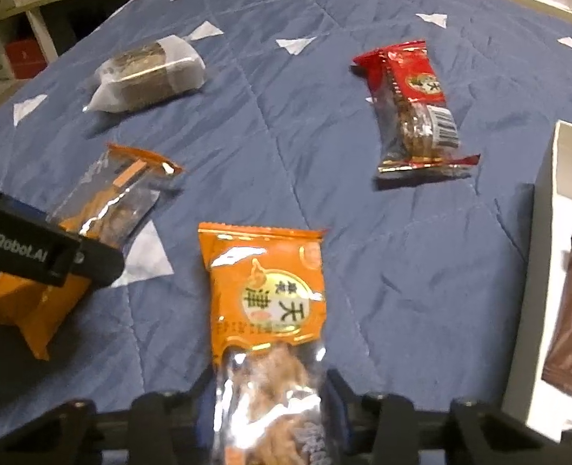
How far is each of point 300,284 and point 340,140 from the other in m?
0.14

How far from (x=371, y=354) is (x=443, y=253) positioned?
0.07 m

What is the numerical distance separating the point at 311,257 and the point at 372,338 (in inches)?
2.25

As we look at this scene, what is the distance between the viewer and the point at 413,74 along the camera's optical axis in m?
0.26

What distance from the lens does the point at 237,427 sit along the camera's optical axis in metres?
0.12

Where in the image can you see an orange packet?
(266,329)

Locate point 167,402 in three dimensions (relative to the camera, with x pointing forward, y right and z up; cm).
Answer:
(8.9, -2.9, -4.1)

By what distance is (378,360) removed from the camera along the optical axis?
0.579ft

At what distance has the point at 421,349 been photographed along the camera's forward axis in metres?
0.18

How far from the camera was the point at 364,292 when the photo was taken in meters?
0.20

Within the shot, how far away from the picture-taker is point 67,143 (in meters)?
0.29

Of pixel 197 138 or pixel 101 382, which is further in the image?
pixel 197 138

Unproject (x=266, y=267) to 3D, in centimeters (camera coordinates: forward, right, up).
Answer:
(15.3, -0.7, -1.3)

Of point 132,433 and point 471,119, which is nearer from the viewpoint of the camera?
point 132,433

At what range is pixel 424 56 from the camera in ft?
0.90

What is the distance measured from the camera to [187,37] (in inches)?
14.36

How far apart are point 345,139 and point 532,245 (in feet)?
0.45

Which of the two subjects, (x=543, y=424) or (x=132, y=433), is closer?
(x=132, y=433)
